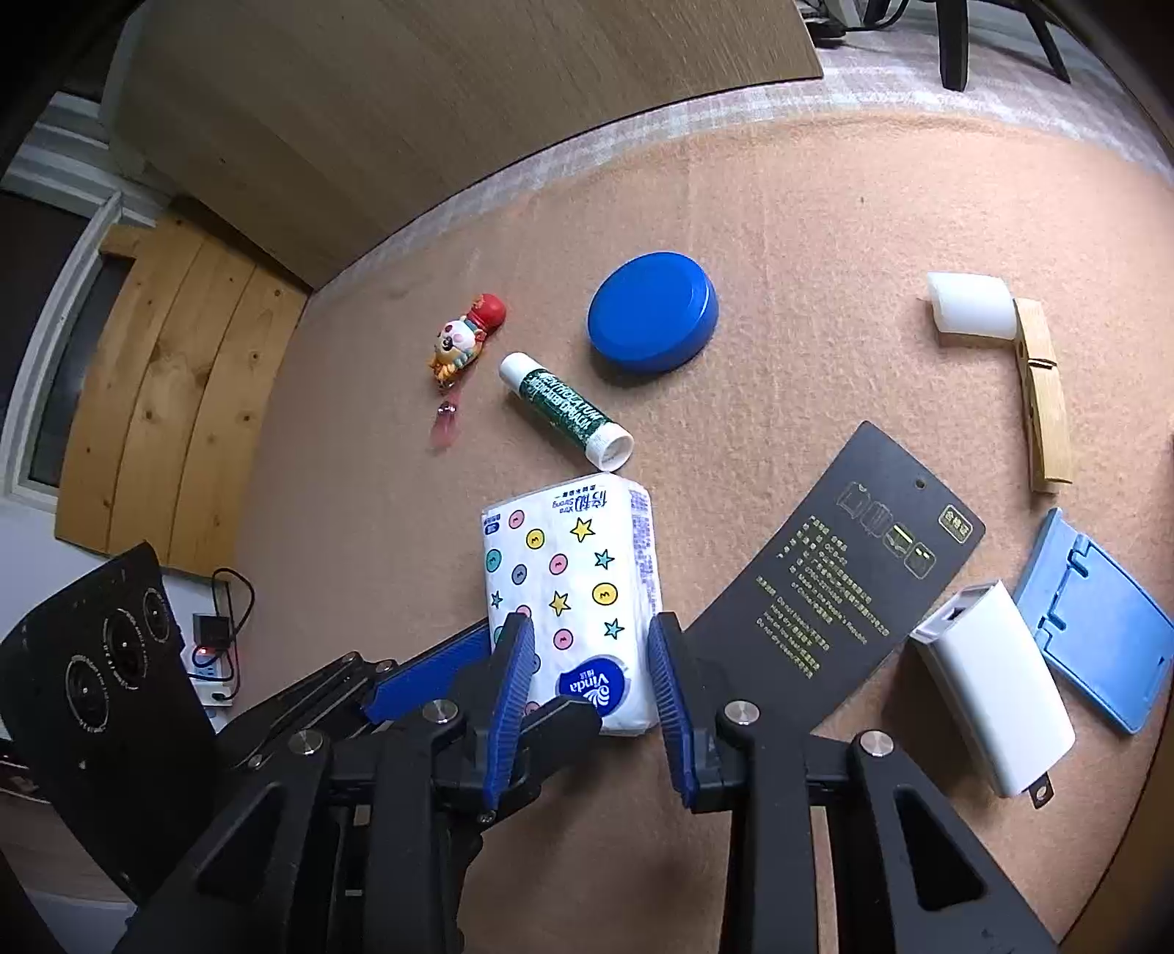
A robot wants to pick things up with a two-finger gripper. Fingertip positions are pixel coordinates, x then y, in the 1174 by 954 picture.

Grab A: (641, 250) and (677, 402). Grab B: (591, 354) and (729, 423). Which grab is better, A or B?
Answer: A

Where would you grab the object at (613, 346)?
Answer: [[583, 373], [731, 264]]

